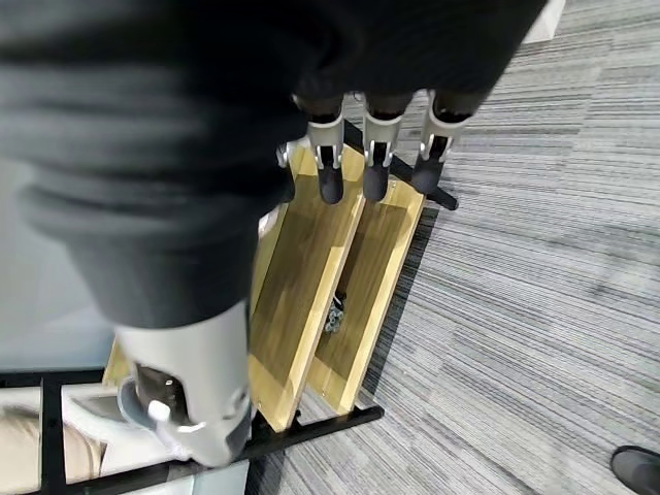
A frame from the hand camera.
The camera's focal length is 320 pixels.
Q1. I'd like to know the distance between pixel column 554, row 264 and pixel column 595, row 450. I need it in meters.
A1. 0.309 meters or so.

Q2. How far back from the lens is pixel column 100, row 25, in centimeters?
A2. Depth: 4.3 centimeters.

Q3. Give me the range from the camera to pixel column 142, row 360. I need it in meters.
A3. Depth: 0.079 meters.

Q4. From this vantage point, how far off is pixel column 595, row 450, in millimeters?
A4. I'd say 512 millimeters.

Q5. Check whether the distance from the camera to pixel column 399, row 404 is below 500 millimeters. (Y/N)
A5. N

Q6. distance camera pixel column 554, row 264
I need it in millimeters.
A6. About 600 millimeters.

